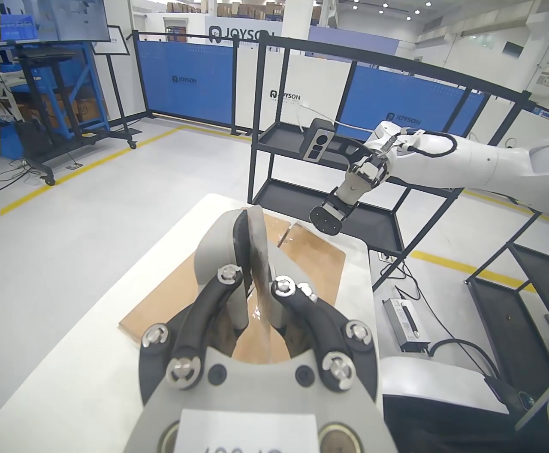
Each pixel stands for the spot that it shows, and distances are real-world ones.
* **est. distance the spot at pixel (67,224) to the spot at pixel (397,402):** 2.063 m
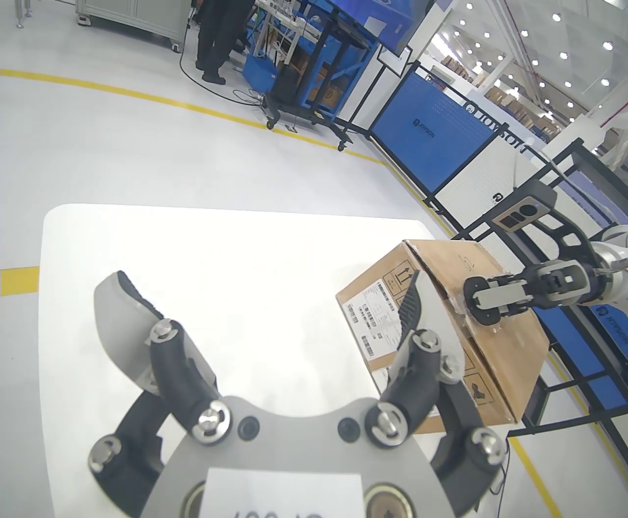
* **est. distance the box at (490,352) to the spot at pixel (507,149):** 3.303 m
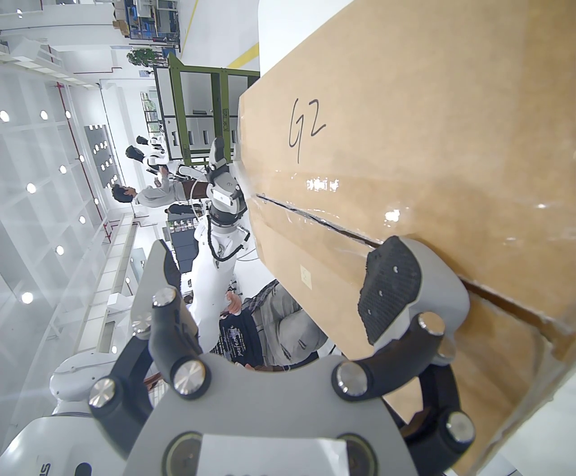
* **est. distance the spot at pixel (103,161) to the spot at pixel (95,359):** 7.682 m
